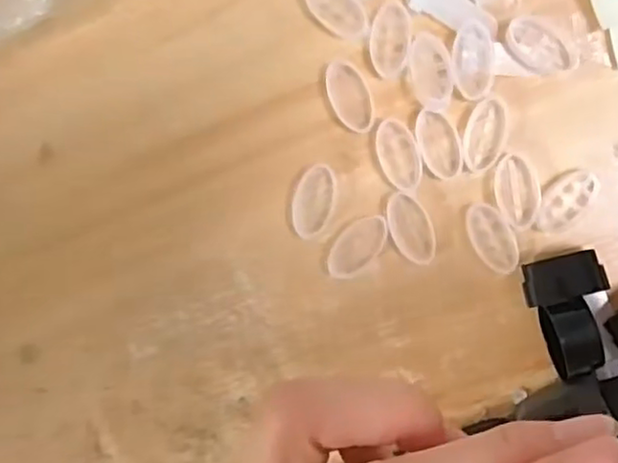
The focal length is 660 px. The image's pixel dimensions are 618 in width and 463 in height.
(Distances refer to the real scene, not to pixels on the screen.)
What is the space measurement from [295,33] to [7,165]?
0.476ft

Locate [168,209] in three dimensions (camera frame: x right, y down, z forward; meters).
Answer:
(-0.063, -0.010, 0.309)

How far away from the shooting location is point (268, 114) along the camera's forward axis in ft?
0.98

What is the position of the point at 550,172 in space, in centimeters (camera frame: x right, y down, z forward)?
(10.4, -2.5, 27.4)

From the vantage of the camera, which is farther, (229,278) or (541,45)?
(229,278)

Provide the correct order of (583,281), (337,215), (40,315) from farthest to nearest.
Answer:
(40,315) > (337,215) > (583,281)

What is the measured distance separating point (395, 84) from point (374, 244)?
0.232 feet

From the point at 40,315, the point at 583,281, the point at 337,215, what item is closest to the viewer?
the point at 583,281

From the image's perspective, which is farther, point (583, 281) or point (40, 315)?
point (40, 315)

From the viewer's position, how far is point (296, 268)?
0.30m

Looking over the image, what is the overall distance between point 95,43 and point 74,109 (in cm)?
3.1

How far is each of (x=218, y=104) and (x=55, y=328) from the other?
0.13m

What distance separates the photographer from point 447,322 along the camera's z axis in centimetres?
28.8

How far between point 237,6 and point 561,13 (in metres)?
0.14

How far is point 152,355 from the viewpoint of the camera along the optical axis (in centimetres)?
31.5

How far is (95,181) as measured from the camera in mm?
313

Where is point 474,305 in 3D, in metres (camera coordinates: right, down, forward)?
(0.073, 0.033, 0.286)

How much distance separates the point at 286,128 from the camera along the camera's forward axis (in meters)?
0.30

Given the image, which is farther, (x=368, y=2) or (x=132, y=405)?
(x=132, y=405)

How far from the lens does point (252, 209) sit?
0.985ft

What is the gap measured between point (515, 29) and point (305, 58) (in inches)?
3.63

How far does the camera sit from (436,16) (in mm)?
276

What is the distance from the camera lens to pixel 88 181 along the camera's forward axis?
314 mm
